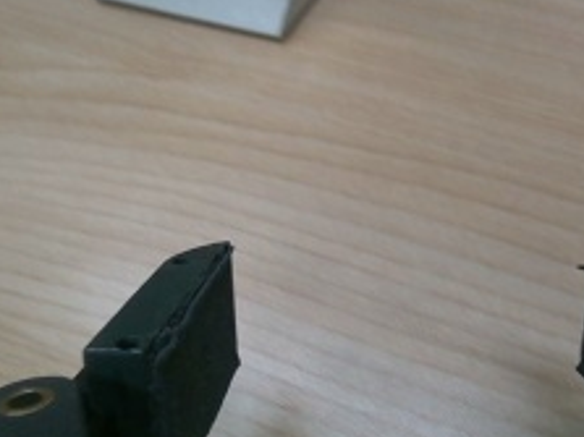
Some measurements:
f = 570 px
Question: So which is further, the surface at (286, 291) or the surface at (163, 315)?
Answer: the surface at (286, 291)

Question: Which is at a greater distance from the camera, the surface at (205, 317) or the surface at (569, 95)?
Answer: the surface at (569, 95)

Question: How much distance separates the camera from the surface at (456, 383)?
Answer: about 11.7 cm

Question: From the camera's point of view, is the surface at (362, 357) more than 20 cm away?
Answer: no

Question: What is the Euclidean distance between the surface at (569, 95) and the surface at (205, 317)?
Answer: about 12.8 cm

Question: Estimate how far from the lens the surface at (312, 312) is.
Answer: about 13.3 cm

Question: If I drew a straight line from the surface at (163, 315) to the surface at (456, 383), how long would it be?
Answer: about 7.1 cm

